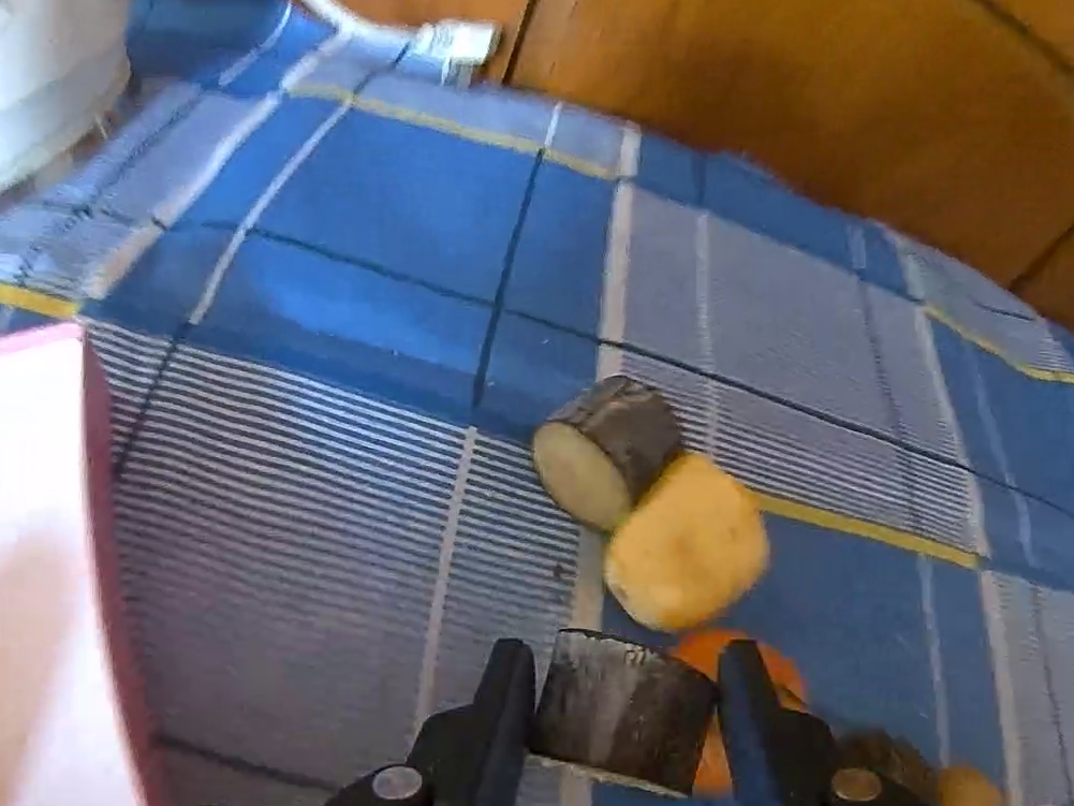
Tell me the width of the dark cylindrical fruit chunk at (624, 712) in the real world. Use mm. Around 29mm
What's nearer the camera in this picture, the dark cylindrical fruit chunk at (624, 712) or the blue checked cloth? The dark cylindrical fruit chunk
